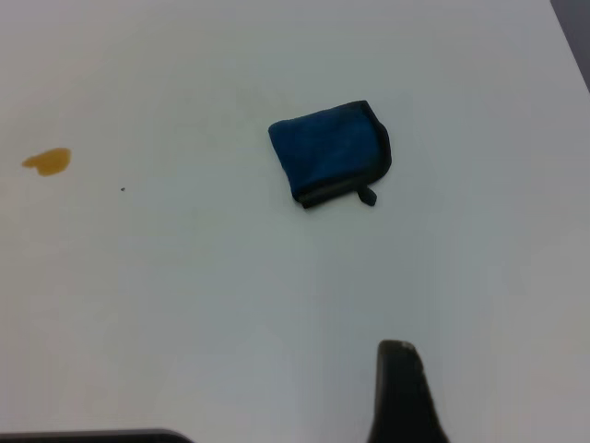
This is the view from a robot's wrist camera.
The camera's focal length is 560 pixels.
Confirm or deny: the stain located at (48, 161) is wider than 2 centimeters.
yes

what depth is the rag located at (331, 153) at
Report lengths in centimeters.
Looks like 57.0 centimeters.

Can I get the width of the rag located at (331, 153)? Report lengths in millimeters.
The rag located at (331, 153): about 114 millimeters.

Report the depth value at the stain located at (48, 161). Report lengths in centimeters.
Roughly 60.5 centimeters from the viewpoint.

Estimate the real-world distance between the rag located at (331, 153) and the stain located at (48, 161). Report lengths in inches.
11.9 inches or so.

